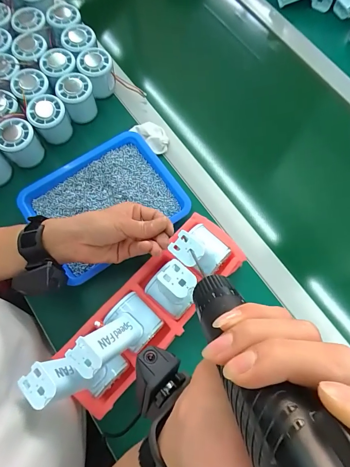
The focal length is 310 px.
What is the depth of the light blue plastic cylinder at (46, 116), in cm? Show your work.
Edges: (33, 98), (68, 140)
Actual size ≈ 8.8 cm
Size in pixels = √((68 - 33)² + (140 - 98)²) = 55 px
Depth = focal length × actual size / size in pixels = 310 × 8.8 / 55 = 49.6 cm
